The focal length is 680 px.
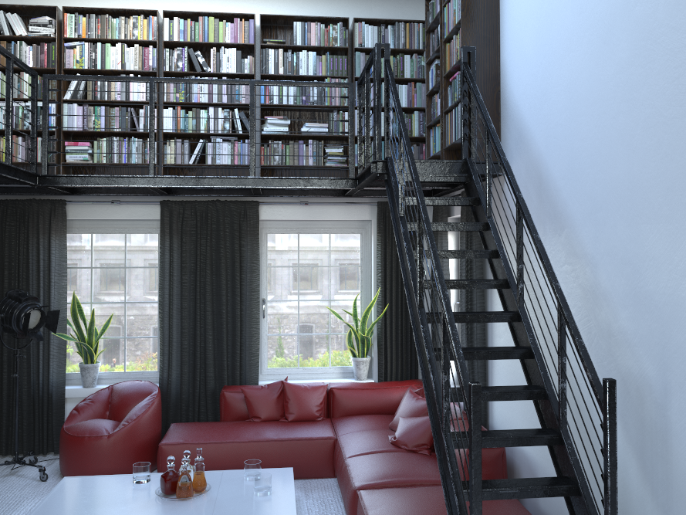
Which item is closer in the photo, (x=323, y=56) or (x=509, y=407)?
(x=509, y=407)

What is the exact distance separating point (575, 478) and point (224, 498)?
8.08ft

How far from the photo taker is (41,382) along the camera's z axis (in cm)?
647

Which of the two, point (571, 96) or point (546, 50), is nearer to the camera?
point (571, 96)

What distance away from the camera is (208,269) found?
6582 millimetres

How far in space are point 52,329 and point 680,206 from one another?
503cm

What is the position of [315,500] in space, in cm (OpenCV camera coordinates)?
(-20, 184, 525)

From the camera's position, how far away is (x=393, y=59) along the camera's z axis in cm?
660

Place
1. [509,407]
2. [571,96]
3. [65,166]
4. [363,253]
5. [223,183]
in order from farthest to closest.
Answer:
[363,253], [65,166], [223,183], [509,407], [571,96]

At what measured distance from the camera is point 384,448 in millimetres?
5244

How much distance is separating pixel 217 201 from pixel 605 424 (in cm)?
462

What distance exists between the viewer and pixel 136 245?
6777mm

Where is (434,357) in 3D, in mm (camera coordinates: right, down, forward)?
(455, 492, 3395)

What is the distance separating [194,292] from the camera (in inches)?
260

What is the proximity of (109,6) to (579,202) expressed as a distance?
5.08 meters

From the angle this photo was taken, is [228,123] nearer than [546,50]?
No

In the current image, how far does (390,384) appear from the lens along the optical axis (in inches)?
258

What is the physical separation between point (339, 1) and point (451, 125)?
7.76ft

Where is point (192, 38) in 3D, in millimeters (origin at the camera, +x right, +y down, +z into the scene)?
(-1416, -2056, 6406)

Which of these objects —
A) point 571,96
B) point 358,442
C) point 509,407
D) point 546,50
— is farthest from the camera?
point 358,442

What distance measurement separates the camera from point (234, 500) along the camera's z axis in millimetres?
4583

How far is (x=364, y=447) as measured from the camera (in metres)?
5.30

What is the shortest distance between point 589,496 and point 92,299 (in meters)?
5.17
